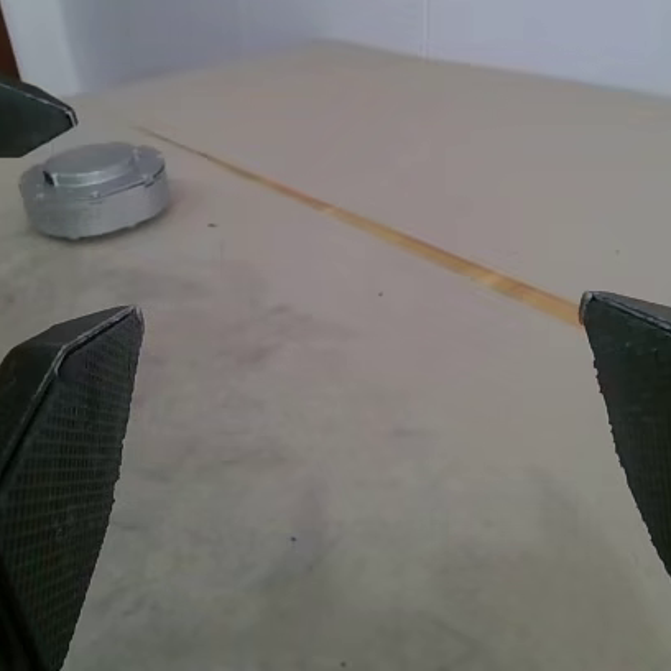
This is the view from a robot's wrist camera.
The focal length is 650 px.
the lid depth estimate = 0.375 m
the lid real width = 0.082 m
